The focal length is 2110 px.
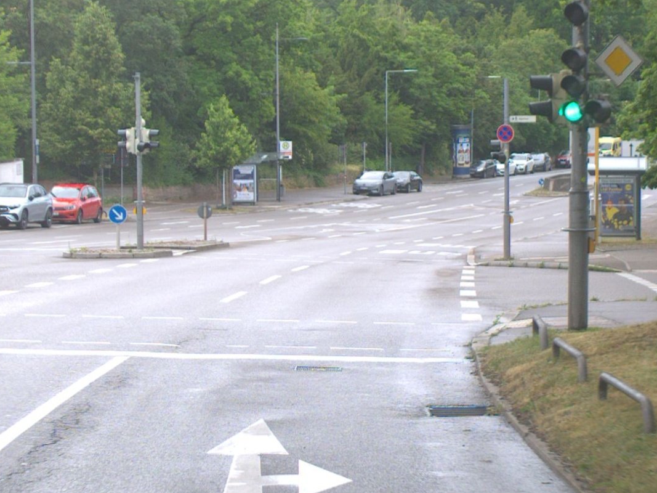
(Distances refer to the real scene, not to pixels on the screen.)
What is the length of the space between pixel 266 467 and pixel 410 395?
4.85 metres

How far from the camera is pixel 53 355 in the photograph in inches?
780

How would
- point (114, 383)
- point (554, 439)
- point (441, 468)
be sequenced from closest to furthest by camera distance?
point (441, 468) → point (554, 439) → point (114, 383)

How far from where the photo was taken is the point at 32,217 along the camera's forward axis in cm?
7529

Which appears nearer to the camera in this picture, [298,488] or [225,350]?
[298,488]

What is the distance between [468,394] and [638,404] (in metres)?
3.09

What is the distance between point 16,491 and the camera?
36.1ft

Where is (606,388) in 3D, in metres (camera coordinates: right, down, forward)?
(1.94, 0.98, 14.83)

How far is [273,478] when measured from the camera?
11820mm

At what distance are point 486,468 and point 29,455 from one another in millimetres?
2700

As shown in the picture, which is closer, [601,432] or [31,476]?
[31,476]

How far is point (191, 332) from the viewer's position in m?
23.3

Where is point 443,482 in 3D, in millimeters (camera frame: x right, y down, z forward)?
(642, 1306, 11826)

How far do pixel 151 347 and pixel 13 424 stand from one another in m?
7.14

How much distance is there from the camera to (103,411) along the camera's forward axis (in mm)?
15009

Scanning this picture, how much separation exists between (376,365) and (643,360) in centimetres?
394

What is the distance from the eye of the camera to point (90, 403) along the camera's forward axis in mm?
15370

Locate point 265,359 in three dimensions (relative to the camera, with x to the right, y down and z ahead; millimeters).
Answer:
(-598, 1062, 19923)

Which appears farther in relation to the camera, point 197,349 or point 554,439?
point 197,349

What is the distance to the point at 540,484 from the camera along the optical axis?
11825mm

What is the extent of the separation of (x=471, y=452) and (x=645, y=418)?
1.09 meters

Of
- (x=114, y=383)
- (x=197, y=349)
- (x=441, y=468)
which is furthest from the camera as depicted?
(x=197, y=349)

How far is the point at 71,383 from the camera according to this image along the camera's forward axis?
56.9 ft
